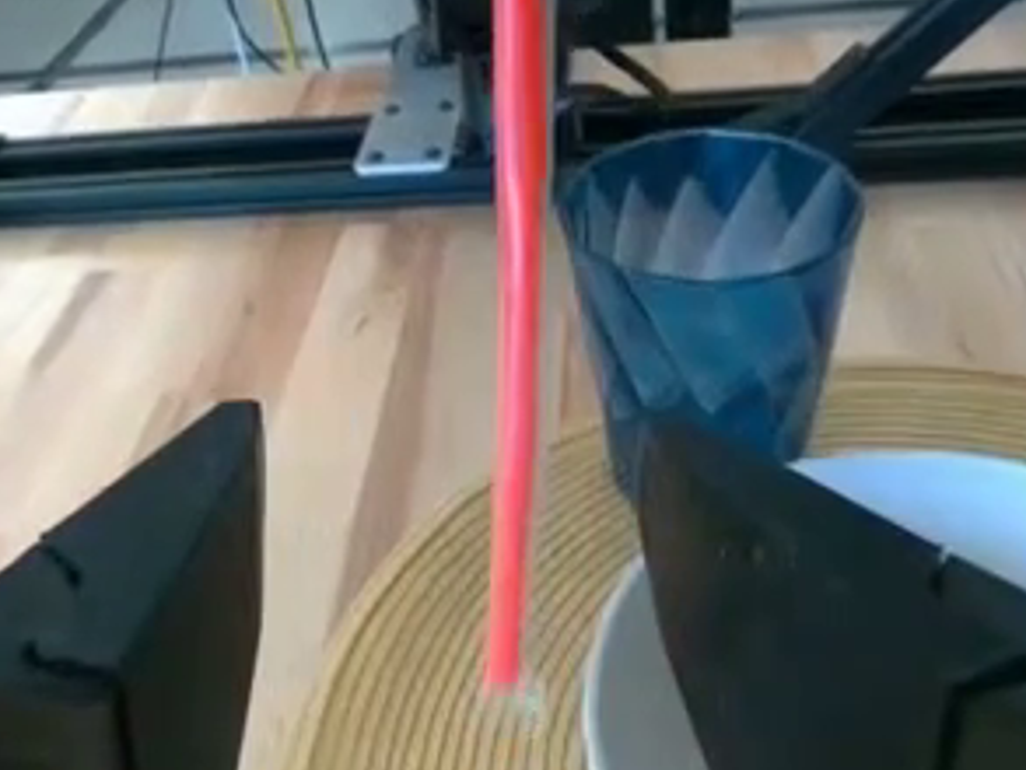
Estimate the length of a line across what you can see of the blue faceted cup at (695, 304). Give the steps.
True size: about 7.9 cm
Edges: (585, 328), (849, 272)
Size in pixels = sqrt((849 - 585)^2 + (328 - 272)^2) = 270 px
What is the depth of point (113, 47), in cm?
319.5
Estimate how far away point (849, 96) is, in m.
0.534
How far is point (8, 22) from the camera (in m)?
3.512
